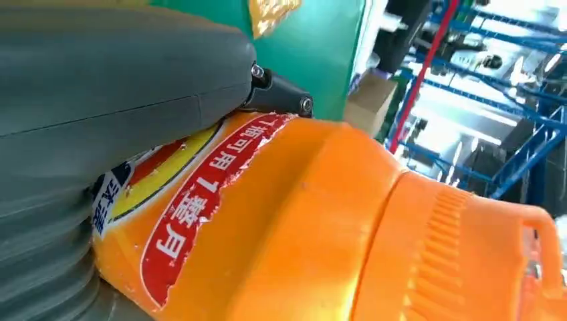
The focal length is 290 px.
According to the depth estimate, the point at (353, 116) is 1081 mm from the camera.
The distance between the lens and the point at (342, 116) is 1119 mm.
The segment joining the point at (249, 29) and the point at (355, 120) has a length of 731 mm.
